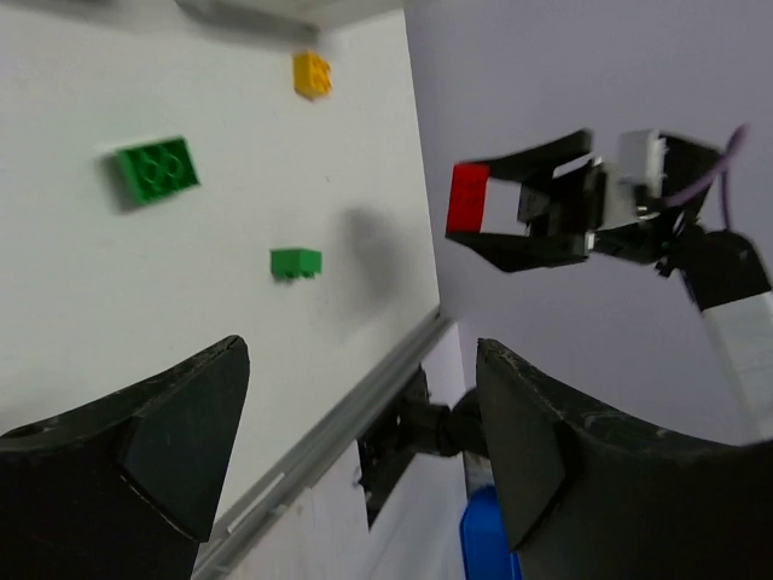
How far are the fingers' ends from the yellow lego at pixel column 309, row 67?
0.36 m in a straight line.

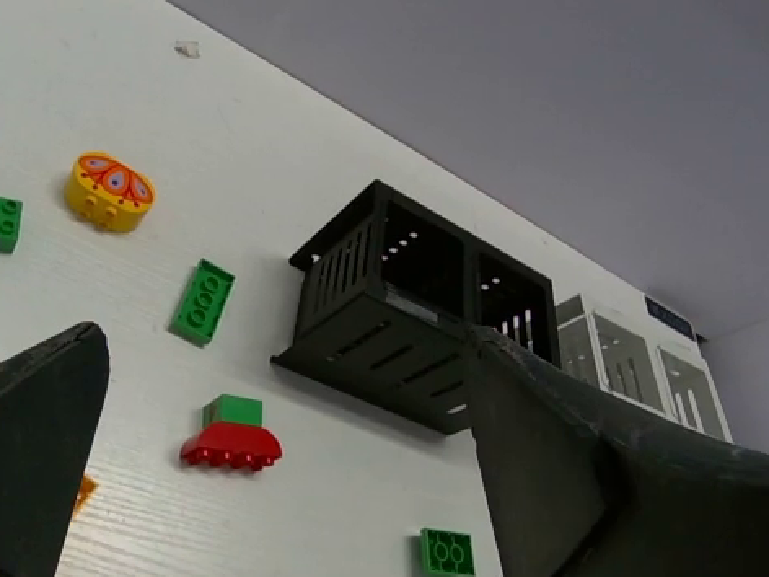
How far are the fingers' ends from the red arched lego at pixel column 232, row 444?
0.30 m in a straight line.

